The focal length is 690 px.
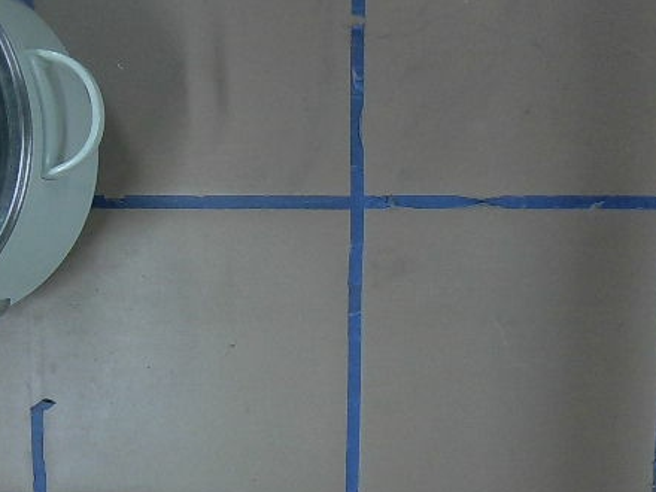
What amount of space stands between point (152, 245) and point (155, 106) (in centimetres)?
10.2

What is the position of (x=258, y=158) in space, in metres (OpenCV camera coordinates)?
(-0.051, -0.064, 0.517)

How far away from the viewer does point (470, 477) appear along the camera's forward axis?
0.531 meters

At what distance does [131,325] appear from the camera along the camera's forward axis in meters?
0.521

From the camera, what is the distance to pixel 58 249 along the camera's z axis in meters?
0.469

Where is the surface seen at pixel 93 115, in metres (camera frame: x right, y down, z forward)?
(-0.151, -0.084, 0.447)

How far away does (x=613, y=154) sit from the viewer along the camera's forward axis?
1.707 feet

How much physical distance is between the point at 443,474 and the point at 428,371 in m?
0.082

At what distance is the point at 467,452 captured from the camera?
52.9cm

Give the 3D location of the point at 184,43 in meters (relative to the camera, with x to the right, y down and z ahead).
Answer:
(-0.105, -0.147, 0.511)

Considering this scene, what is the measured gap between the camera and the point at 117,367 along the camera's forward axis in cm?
52.2

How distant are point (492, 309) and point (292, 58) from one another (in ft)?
0.778

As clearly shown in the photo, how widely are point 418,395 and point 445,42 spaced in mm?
262

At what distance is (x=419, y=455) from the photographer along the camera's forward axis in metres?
0.529

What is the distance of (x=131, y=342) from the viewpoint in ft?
1.711

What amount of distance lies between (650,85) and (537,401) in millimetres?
246

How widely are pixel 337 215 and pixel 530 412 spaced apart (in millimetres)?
209

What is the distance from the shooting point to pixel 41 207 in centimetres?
40.8
